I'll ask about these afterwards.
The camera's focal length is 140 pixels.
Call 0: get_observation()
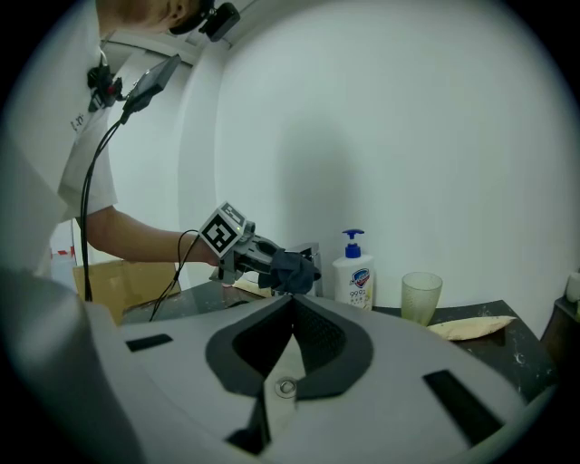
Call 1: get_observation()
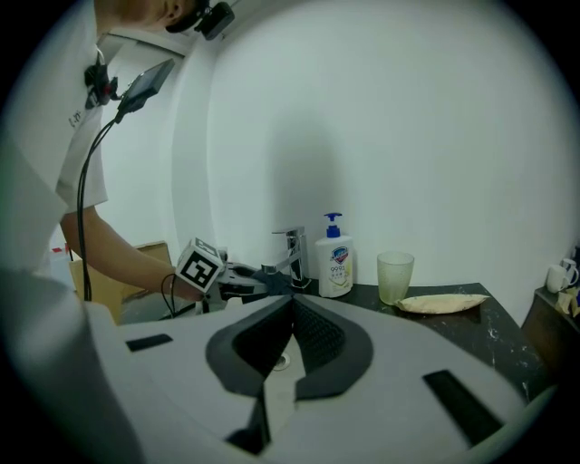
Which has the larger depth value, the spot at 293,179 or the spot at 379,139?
spot at 293,179
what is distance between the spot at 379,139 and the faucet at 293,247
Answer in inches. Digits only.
14.8
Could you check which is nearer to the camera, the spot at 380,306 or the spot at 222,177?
spot at 380,306
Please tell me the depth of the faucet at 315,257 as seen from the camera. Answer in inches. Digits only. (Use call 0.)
12.8
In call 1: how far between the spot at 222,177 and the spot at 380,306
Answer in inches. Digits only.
30.2
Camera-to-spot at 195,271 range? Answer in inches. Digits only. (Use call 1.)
8.0
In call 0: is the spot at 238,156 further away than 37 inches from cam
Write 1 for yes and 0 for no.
0
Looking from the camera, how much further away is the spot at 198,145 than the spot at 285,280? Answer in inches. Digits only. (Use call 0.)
12.8
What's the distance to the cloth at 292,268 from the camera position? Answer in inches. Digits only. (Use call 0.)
10.2
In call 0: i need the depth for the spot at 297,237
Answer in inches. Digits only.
16.8
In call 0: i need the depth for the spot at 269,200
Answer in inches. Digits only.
18.6
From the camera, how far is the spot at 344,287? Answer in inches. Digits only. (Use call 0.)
10.1
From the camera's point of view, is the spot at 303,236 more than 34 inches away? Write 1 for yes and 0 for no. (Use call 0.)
0
